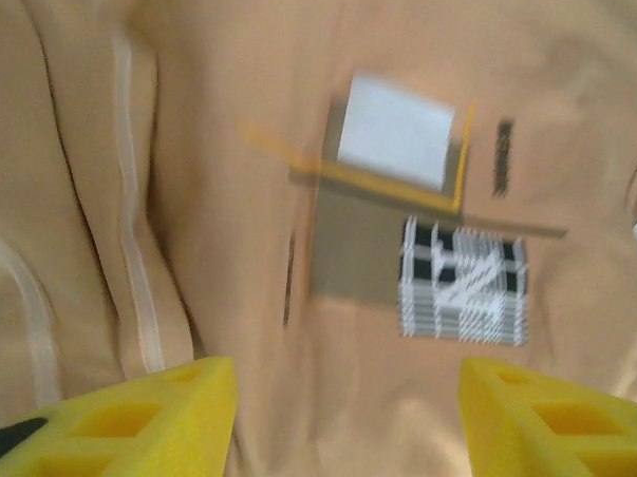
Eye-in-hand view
Operator: Based on this camera view, which vertical direction (down or up) decreases the gripper's distance from the tan cloth at 132,71?
Robot: up
Operator: Are the robot's fingers to the right of the tan cloth at 132,71?
Robot: yes
Operator: which way must the black-and-white grid travel sideways to end up centred in the photo?
Robot: left
